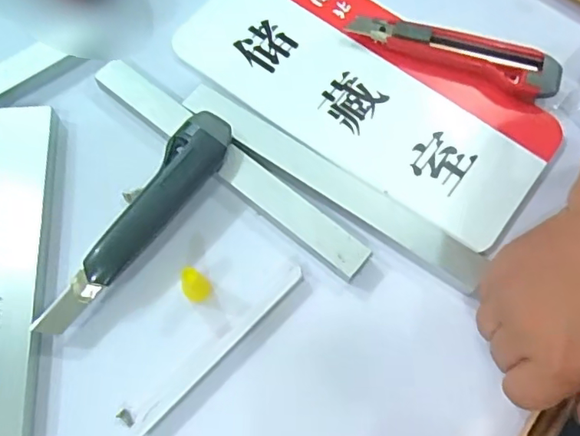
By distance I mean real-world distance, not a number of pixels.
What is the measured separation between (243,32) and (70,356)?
0.280m

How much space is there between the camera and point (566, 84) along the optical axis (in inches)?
17.22

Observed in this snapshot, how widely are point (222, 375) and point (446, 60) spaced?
0.957 feet

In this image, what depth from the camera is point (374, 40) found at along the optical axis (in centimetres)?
43.3

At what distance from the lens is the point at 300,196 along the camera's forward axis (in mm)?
381

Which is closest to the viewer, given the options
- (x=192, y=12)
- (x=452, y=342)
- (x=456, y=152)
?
(x=452, y=342)

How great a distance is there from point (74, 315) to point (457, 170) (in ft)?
0.953

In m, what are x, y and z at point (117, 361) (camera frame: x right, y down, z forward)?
(-0.113, 0.095, 0.354)

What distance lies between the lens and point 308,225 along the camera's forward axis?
1.225 feet

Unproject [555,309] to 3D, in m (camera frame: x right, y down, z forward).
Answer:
(0.139, 0.048, 0.283)

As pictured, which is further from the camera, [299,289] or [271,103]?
[271,103]

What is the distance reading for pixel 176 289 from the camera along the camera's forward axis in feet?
1.216

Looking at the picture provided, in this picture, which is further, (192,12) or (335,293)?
(192,12)

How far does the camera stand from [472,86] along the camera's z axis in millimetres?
423

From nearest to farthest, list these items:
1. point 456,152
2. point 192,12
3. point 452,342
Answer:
point 452,342 → point 456,152 → point 192,12

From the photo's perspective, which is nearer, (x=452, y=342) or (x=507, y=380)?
(x=507, y=380)

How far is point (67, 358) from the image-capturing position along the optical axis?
353 millimetres

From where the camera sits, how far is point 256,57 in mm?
435

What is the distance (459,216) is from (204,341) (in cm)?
20.0

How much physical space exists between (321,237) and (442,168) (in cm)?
10.9

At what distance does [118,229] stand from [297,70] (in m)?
0.186

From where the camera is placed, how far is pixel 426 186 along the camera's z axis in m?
0.396

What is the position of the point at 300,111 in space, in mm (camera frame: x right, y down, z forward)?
(8, -82, 416)
